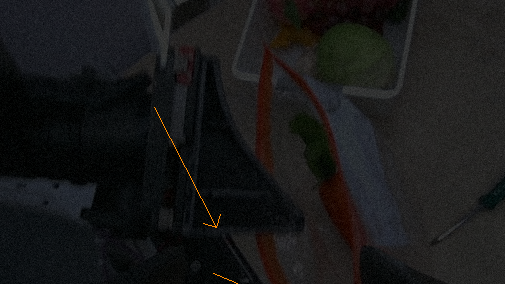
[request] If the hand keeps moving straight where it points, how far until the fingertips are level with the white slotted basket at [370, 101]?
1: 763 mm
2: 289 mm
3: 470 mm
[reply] 2: 289 mm
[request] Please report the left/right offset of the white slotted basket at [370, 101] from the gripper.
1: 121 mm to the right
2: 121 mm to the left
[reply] 1: 121 mm to the right
